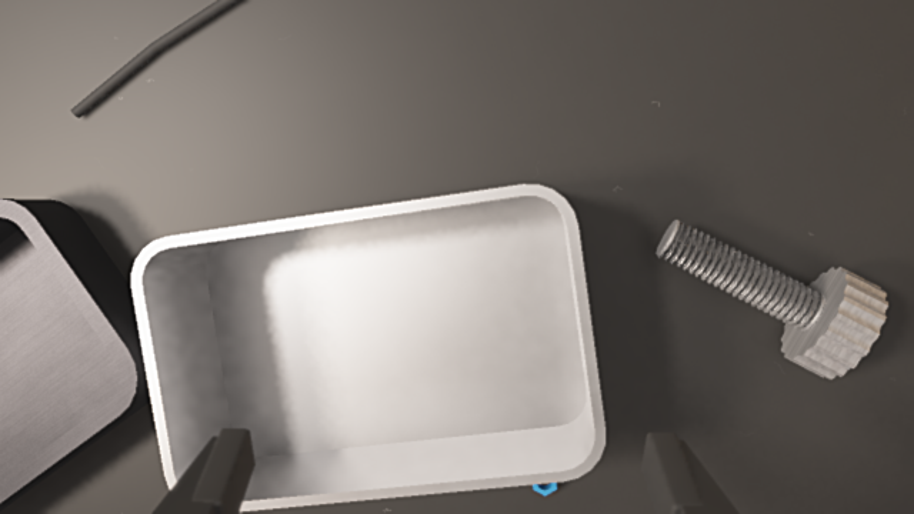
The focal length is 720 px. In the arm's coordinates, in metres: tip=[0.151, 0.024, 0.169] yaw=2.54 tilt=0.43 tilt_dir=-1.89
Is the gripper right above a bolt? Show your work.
Bolt: pixel (816, 314)
Spot straight below the gripper: (498, 321)
Gap right in the image ≈ 0.116 m
Gap up in the image ≈ 0.009 m
Image right, in the arm's axes = (cos(yaw), sin(yaw)) = (cos(2.54), sin(2.54)) = (-0.824, 0.566)
Image up, in the arm's axes = (-sin(yaw), cos(yaw)) = (-0.566, -0.824)
Move = gap right * image right + gap up * image up = 0.116 * (-0.824, 0.566) + 0.009 * (-0.566, -0.824) = (-0.101, 0.058) m
Target = tip + move = (0.151, 0.024) + (-0.101, 0.058) = (0.050, 0.082) m
Distance to move = sqrt((-0.101)^2 + 0.058^2) = 0.116 m
Lined up (within 0.02 m)? 0.116 >= 0.02, so no
